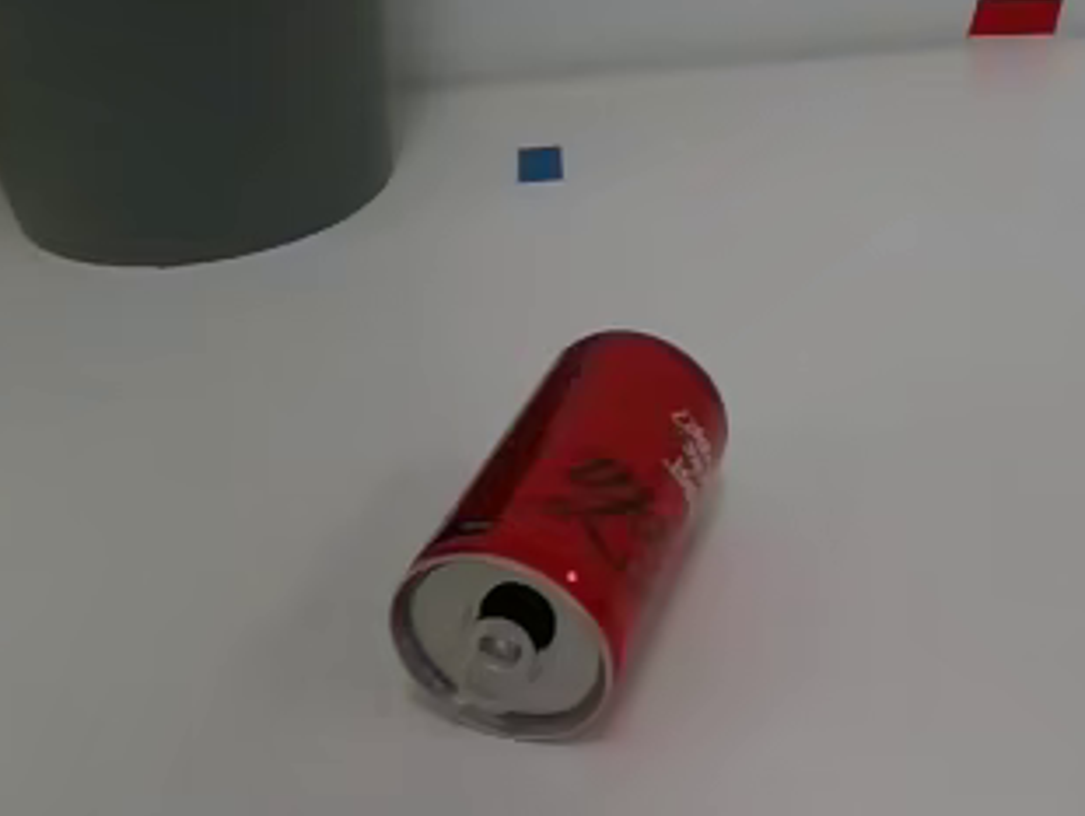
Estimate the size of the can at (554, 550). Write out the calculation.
Real size: about 11.1 cm
Endpoints: (468, 723), (659, 341)
Size in the image = sqrt((659 - 468)^2 + (723 - 341)^2) = 427 px
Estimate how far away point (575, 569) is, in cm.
29.3
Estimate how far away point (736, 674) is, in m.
0.33
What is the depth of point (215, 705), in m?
0.33
